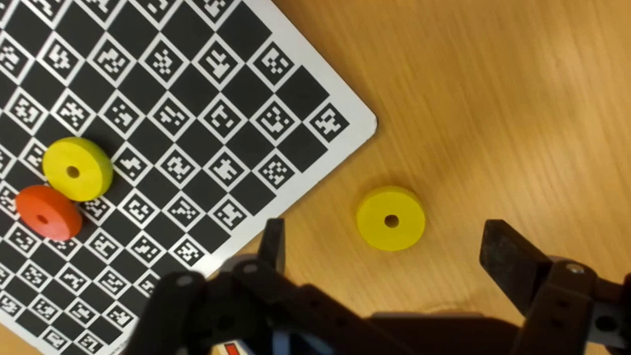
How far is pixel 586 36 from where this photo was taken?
0.165 m

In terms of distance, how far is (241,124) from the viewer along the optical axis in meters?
0.193

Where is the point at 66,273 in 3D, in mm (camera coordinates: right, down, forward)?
(-165, 63, 243)

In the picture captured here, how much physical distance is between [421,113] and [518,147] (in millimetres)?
51

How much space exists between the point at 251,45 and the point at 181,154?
71 mm

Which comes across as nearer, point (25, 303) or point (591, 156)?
point (591, 156)

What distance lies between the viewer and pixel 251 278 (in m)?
0.110

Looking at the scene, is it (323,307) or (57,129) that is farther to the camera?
(57,129)

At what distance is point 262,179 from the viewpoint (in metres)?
0.203

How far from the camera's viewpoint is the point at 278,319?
92 mm

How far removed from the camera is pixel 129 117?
0.651 ft

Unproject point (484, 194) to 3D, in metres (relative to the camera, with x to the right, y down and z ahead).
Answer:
(0.089, 0.009, 0.194)

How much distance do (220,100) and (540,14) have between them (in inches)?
6.09

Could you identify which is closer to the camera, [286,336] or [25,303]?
[286,336]

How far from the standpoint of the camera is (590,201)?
18.6 centimetres

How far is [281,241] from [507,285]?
0.087 meters

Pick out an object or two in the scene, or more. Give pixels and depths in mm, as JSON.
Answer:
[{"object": "yellow disc", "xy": [379, 234], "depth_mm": 199}, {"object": "orange disc", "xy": [45, 206], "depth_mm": 204}, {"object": "checkered board", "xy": [273, 118], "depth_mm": 190}]

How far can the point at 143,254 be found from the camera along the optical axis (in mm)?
231
